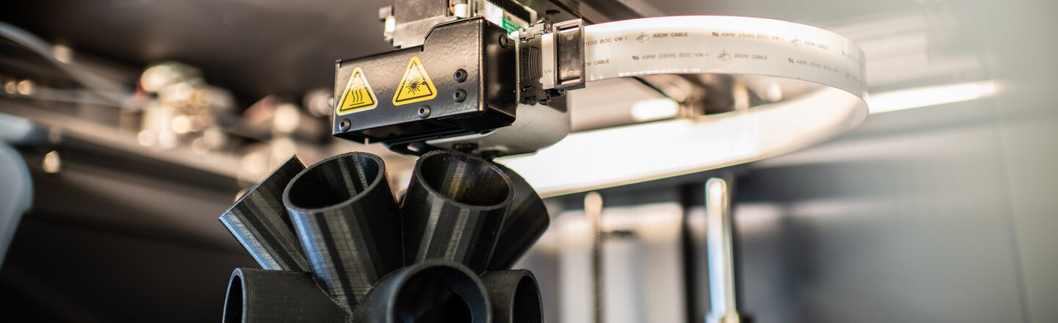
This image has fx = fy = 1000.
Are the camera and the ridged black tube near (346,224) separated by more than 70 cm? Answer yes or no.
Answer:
No.
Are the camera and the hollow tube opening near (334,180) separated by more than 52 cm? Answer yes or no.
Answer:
No.
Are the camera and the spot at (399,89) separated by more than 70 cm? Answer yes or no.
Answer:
No.
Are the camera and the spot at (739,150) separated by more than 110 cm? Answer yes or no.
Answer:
No.
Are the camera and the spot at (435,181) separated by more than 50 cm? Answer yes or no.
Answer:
No.
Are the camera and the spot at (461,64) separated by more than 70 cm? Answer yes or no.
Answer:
No.
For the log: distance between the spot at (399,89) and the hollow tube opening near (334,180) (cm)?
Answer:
Measured point to point, the spot at (399,89) and the hollow tube opening near (334,180) are 4.1 cm apart.
